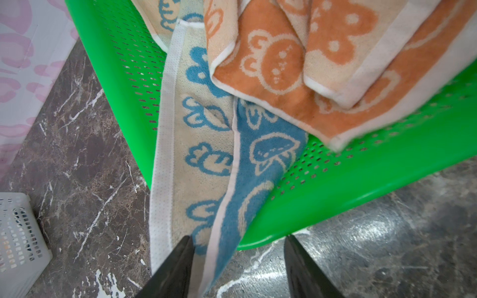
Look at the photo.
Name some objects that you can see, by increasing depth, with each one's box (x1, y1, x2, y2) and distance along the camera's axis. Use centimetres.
1. green plastic basket: [66, 0, 477, 250], 10.1 cm
2. orange patterned towel: [300, 0, 440, 109], 12.1 cm
3. orange patterned towel: [204, 0, 477, 151], 15.4 cm

